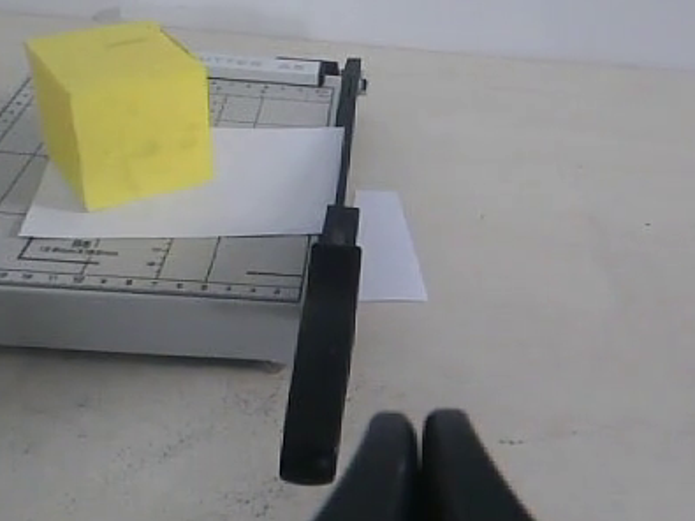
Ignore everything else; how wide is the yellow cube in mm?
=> Approximately 80 mm.
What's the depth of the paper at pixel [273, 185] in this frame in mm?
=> Approximately 431 mm.
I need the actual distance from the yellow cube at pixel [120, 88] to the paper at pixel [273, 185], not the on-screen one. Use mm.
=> Approximately 88 mm.
